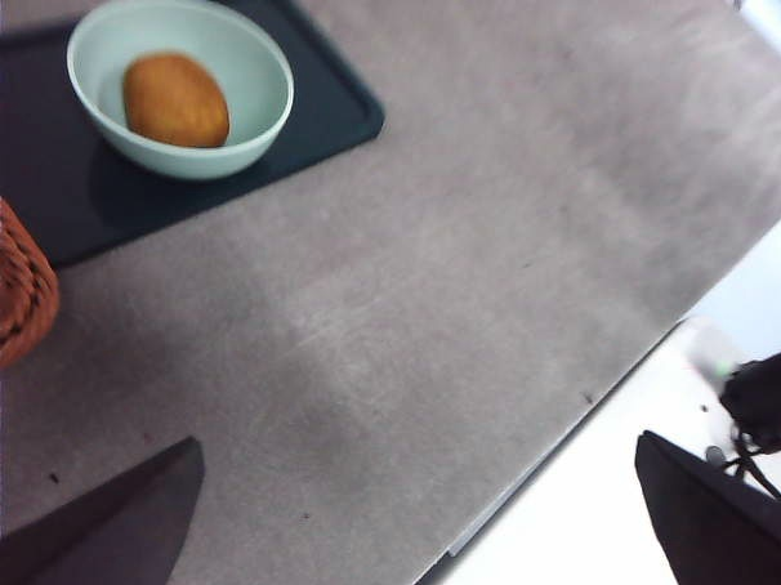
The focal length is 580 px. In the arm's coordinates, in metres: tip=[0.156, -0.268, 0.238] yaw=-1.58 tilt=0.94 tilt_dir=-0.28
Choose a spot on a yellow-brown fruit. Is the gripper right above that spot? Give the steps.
Yellow-brown fruit: at (177, 98)
Spot straight below the gripper: (283, 571)
Gap right in the image ≈ -0.096 m
Gap up in the image ≈ 0.242 m
Image right, in the arm's axes = (cos(yaw), sin(yaw)) = (cos(-1.58), sin(-1.58)) = (-0.009, -1.000)
Image up, in the arm's axes = (-sin(yaw), cos(yaw)) = (1.000, -0.009)
Move = gap right · image right + gap up · image up = -0.096 · (-0.009, -1.000) + 0.242 · (1.000, -0.009) = (0.243, 0.094) m
New position = tip + move = (0.156, -0.268) + (0.243, 0.094) = (0.399, -0.174) m
Length of the move = √(0.243² + 0.094²) = 0.261 m
Lined up (within 0.02 m)? 0.261 ≥ 0.02, so no
